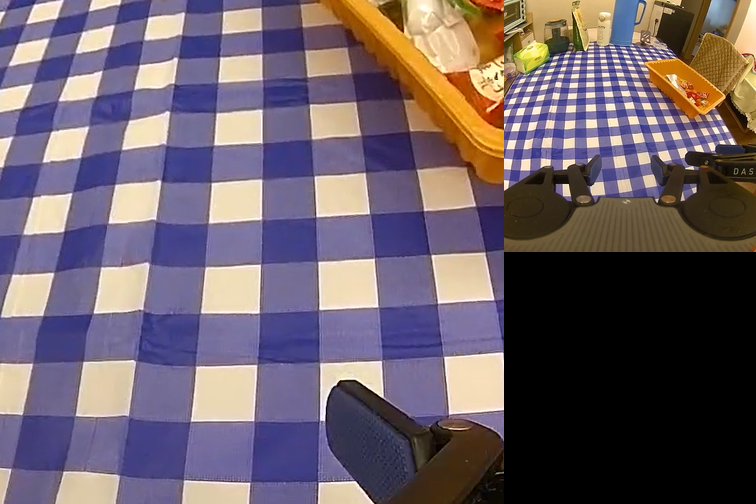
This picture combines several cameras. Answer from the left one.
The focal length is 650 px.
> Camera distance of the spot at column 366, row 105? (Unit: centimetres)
38.5cm
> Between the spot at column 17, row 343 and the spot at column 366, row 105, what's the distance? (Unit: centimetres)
24.2cm
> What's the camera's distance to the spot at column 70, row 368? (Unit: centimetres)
30.9cm
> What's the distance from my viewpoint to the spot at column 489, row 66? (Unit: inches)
13.5in
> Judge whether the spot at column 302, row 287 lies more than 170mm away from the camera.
Yes
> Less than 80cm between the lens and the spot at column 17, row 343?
Yes
